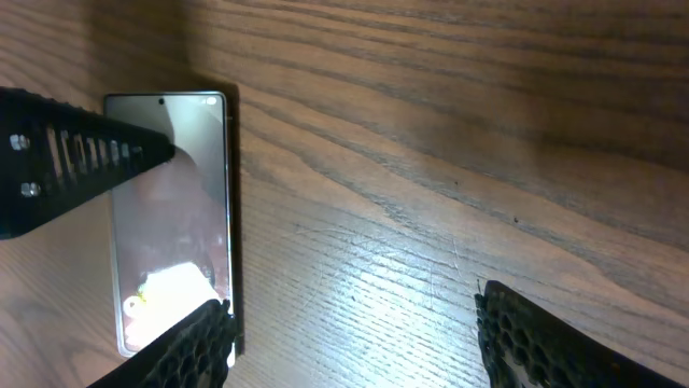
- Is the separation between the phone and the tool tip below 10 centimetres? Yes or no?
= no
